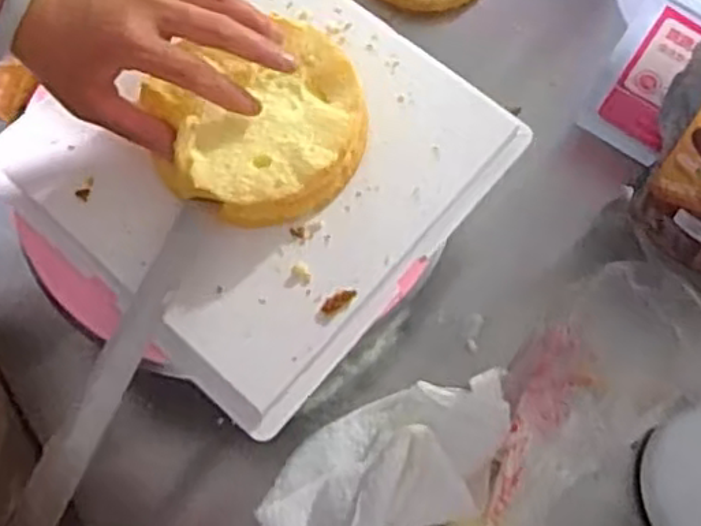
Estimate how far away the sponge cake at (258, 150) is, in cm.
53.0
